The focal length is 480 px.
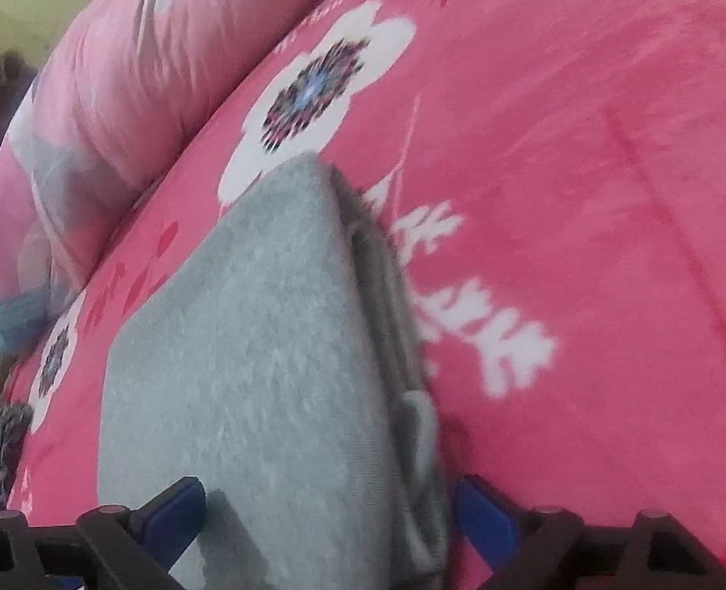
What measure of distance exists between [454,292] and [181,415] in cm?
12.1

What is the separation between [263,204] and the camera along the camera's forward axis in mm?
225

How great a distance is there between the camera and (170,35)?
0.529 metres

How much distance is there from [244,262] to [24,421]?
2.380 ft

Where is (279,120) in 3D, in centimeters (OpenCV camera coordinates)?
(-7.9, -17.3, 44.9)

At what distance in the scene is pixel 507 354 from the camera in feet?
0.531

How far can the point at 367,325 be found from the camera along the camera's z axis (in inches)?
7.09

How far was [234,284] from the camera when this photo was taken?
0.211 m

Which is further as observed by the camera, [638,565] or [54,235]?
[54,235]

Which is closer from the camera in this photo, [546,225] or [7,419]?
[546,225]

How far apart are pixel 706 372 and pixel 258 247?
7.11 inches

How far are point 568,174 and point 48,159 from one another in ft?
2.233

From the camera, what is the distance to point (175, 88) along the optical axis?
56.4 cm

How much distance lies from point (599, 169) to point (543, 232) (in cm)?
3.8

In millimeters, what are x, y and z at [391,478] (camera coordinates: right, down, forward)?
(8, 50, 127)

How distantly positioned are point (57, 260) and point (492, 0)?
72.9 centimetres

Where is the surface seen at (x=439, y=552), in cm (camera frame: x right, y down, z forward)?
(2.3, 7.4, 12.5)

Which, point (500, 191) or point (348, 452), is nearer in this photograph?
point (348, 452)

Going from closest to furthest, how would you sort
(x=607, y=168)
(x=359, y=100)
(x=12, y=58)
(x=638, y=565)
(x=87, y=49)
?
1. (x=638, y=565)
2. (x=607, y=168)
3. (x=359, y=100)
4. (x=87, y=49)
5. (x=12, y=58)

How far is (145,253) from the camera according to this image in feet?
1.812

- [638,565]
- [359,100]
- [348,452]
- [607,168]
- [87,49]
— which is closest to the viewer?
[638,565]

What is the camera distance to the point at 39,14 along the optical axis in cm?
153.7

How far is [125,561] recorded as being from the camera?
63 mm
